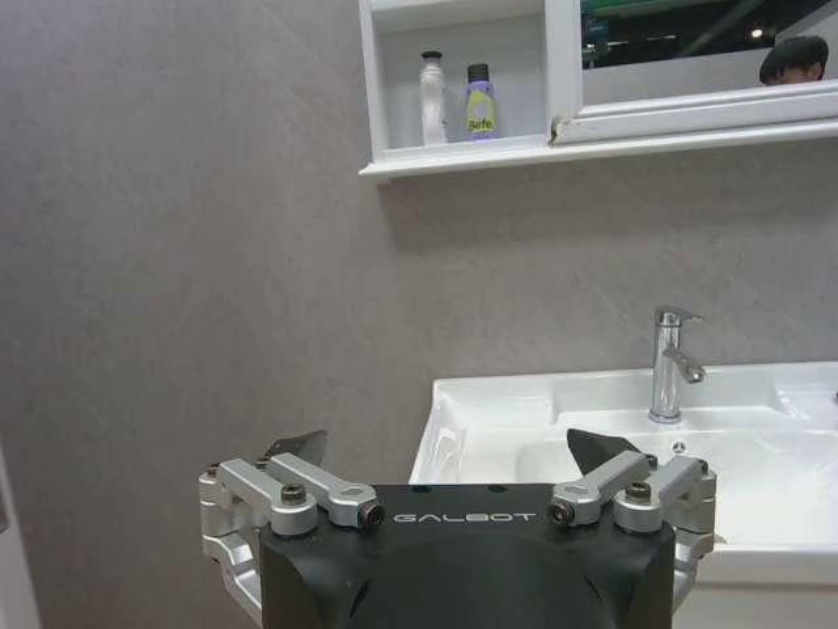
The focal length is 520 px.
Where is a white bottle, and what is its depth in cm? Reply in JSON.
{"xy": [432, 79], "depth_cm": 80.7}
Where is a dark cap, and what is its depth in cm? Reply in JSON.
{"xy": [478, 71], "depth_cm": 80.8}
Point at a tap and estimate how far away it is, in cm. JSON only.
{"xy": [673, 366], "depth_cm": 82.3}
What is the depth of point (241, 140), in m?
0.93
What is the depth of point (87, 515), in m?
1.11
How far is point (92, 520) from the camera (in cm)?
110.9
